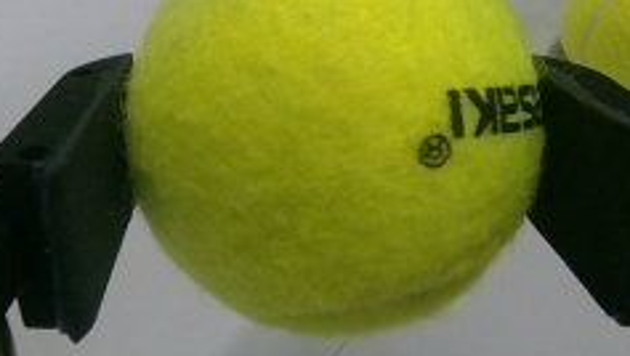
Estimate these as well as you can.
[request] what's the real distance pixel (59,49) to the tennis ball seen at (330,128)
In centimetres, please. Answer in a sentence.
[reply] A string stretched from pixel (59,49) to the tennis ball seen at (330,128) would measure 20.5 centimetres.
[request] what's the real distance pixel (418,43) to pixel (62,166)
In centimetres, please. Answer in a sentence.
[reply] A string stretched from pixel (418,43) to pixel (62,166) would measure 5.1 centimetres.
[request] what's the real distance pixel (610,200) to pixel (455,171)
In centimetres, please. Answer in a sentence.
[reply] A string stretched from pixel (610,200) to pixel (455,171) would measure 2.4 centimetres.
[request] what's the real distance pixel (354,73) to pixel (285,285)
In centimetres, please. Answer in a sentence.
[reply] A string stretched from pixel (354,73) to pixel (285,285) would measure 3.3 centimetres.
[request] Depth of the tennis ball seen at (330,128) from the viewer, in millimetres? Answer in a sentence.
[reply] Measured from the camera, the tennis ball seen at (330,128) is 79 millimetres away.
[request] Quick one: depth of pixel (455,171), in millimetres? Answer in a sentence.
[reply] Pixel (455,171) sits 84 millimetres from the camera.
